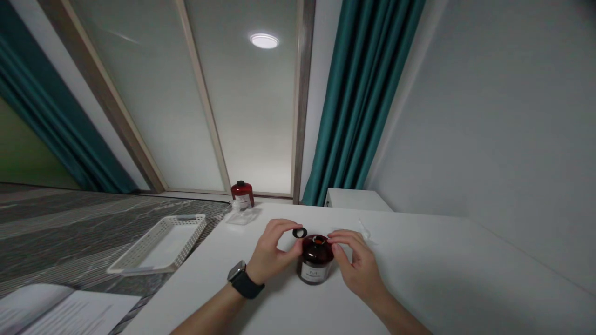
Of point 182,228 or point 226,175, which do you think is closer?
point 182,228

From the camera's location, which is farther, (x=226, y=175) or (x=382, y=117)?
(x=226, y=175)

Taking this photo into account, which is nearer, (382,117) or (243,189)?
(243,189)

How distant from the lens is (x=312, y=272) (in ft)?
0.927

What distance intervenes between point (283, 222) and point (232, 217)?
33.4 centimetres

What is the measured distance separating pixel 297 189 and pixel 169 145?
59.13 inches

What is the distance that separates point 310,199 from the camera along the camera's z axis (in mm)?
1502

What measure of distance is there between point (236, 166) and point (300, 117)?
3.776 feet

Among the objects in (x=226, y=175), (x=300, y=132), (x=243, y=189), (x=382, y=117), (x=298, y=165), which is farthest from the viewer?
(x=226, y=175)

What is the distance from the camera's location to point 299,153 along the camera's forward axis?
132.7 cm

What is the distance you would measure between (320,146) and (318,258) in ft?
3.250

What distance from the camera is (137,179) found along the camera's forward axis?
1.818 meters

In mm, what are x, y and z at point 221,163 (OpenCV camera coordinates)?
(-842, -88, 1626)

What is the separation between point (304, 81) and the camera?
100.5cm

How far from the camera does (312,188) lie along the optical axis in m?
1.397

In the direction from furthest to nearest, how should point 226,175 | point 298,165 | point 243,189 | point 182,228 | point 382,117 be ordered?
point 226,175, point 298,165, point 382,117, point 182,228, point 243,189

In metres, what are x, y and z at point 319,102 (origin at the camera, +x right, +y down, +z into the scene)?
(0.166, -0.664, 1.093)

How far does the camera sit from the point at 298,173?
1.466 metres

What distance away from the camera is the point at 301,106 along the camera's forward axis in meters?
1.103

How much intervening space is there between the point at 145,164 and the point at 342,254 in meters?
2.397

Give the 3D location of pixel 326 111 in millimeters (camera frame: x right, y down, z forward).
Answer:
(198, -525, 993)

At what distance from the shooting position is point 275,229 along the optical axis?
0.262 metres

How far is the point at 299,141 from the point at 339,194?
67.1 cm
